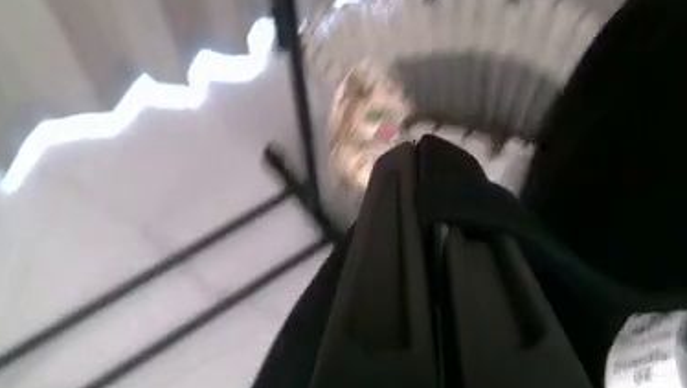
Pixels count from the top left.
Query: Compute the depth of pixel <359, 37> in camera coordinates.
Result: 38.7in
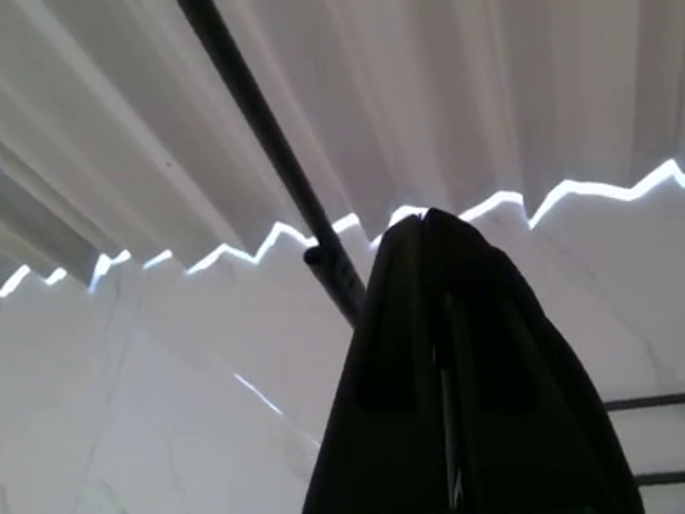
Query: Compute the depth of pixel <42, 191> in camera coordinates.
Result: 59.0in
